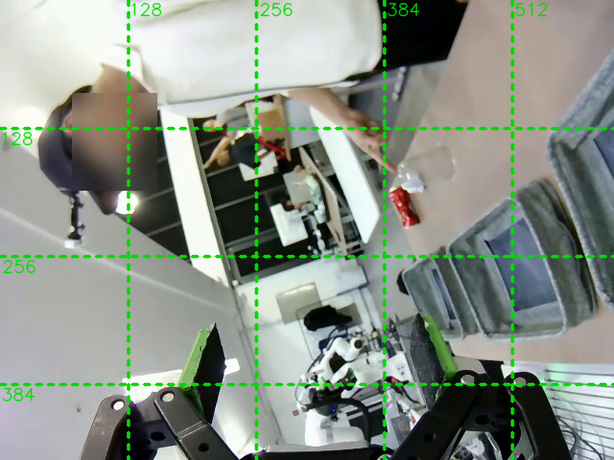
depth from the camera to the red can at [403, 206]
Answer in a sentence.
The red can at [403, 206] has a depth from the camera of 0.99 meters.

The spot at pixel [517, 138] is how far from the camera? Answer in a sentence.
From where the picture was taken, the spot at pixel [517, 138] is about 0.47 meters away.

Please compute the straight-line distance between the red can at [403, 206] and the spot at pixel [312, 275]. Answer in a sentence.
The Euclidean distance from the red can at [403, 206] to the spot at pixel [312, 275] measures 4.72 meters.

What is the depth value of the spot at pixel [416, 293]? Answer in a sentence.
The distance between the camera and the spot at pixel [416, 293] comes out to 1.02 meters.

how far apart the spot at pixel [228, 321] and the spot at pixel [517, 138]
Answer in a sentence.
The direct distance between the spot at pixel [228, 321] and the spot at pixel [517, 138] works out to 4.86 meters.

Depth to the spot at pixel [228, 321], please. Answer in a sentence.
The camera is separated from the spot at pixel [228, 321] by 4.92 meters.

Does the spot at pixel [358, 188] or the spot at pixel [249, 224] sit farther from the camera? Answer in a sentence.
Comparing the spot at pixel [249, 224] and the spot at pixel [358, 188], the more distant object is the spot at pixel [249, 224].

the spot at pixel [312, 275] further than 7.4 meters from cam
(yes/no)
no

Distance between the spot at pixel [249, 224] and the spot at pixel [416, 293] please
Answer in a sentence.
The spot at pixel [249, 224] and the spot at pixel [416, 293] are 4.72 meters apart.

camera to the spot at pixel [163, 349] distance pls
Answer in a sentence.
The estimated depth of the spot at pixel [163, 349] from the camera is 2.83 meters.

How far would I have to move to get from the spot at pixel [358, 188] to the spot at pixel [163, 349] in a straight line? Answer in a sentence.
The straight-line distance between the spot at pixel [358, 188] and the spot at pixel [163, 349] is 2.13 meters.

